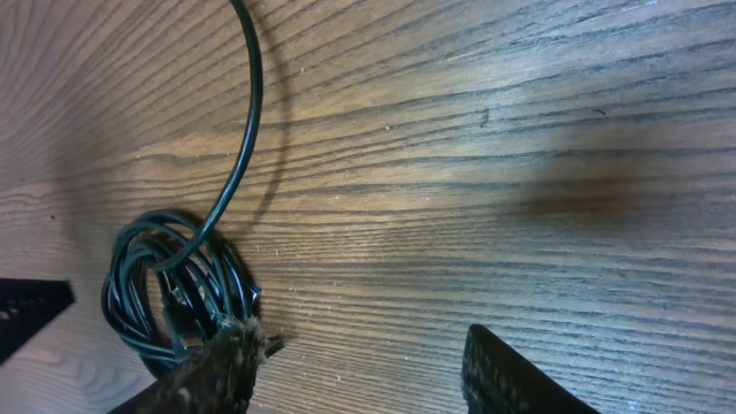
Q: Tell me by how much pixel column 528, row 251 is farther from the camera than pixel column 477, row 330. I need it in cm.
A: Estimated 4.2 centimeters.
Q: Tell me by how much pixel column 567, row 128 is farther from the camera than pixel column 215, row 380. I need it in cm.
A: Estimated 5.0 centimeters.
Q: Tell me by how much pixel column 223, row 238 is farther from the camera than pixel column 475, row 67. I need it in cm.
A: Estimated 7.8 centimeters.
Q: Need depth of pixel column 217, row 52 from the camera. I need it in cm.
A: It's roughly 18.0 centimeters from the lens.
